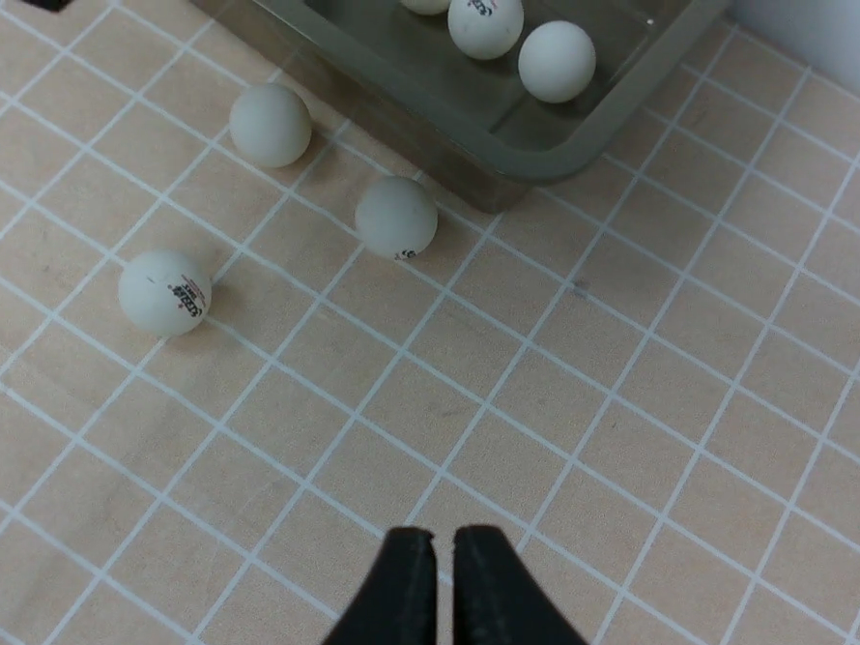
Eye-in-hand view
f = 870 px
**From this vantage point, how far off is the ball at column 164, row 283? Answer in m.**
about 0.381 m

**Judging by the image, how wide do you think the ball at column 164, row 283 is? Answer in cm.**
about 3.9 cm

